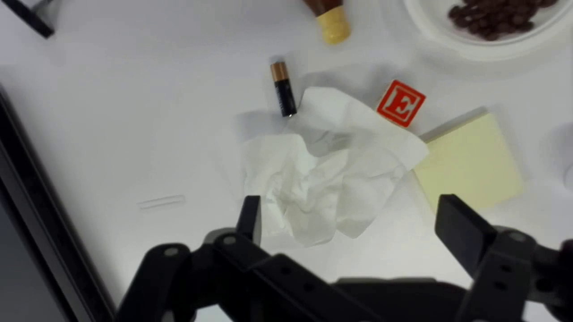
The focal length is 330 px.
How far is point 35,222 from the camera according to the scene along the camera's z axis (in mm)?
365

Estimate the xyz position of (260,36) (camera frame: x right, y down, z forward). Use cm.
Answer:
(-2.6, -11.7, 30.1)

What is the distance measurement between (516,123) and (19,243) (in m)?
0.519

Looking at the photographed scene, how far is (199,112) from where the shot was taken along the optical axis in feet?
1.076

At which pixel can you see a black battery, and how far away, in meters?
(284, 92), 0.301 meters

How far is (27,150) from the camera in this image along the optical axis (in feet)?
1.220

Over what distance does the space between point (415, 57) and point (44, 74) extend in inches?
14.60

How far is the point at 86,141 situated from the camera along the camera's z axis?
0.357m

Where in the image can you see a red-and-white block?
(400, 103)

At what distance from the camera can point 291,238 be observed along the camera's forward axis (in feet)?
1.117

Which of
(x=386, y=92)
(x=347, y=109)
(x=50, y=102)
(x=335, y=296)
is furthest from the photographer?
(x=50, y=102)

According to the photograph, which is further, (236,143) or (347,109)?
(236,143)

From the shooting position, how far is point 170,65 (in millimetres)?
321

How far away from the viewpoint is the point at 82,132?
0.356 meters

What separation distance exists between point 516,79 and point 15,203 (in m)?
0.511

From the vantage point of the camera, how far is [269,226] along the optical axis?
13.19 inches

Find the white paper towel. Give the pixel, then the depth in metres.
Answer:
[331,175], 0.306 metres

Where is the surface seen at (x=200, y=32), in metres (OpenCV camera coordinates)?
(-0.083, -0.123, 0.309)

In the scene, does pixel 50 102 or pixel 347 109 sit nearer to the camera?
pixel 347 109

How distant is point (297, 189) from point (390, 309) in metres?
0.229
